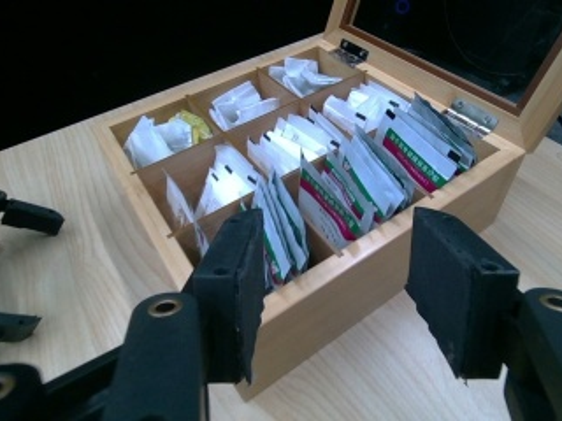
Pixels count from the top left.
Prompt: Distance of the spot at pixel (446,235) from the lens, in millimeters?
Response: ~82 mm.

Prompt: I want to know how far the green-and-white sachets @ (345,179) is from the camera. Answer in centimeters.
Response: ~23.1 cm.

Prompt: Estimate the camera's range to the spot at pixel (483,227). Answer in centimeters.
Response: ~28.6 cm.

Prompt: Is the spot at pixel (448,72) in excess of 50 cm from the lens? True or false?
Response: False.

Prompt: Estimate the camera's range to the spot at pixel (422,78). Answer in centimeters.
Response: ~29.8 cm.

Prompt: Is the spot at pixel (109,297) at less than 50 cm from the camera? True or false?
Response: True.

